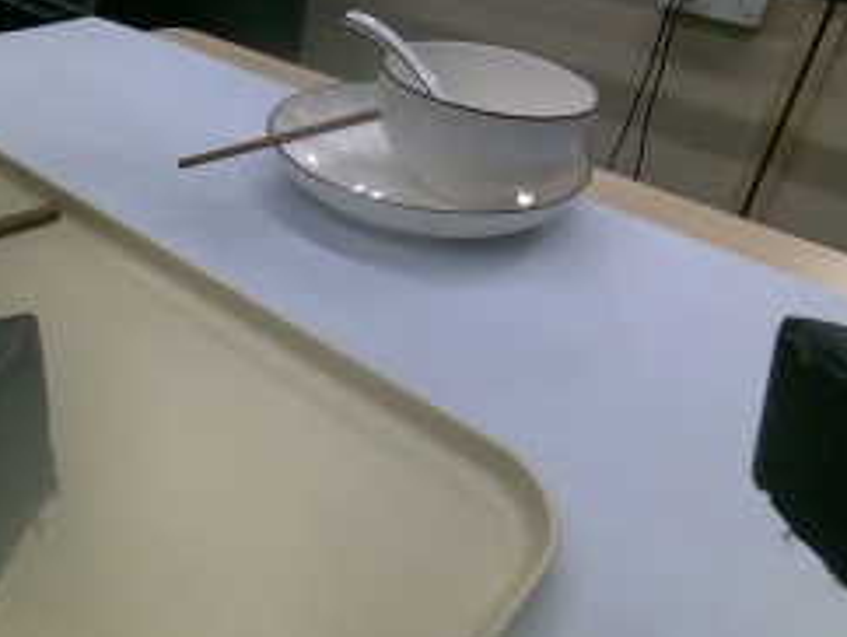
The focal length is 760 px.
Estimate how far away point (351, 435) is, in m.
0.26
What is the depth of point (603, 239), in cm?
40.5
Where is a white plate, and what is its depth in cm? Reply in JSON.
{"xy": [344, 162], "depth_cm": 44.1}
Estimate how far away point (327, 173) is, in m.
0.43
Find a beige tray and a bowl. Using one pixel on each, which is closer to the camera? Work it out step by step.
Beige tray: pixel (288, 558), depth ≈ 22.1 cm
Bowl: pixel (484, 145), depth ≈ 36.1 cm
Depths: 22.1 < 36.1
Closer: beige tray
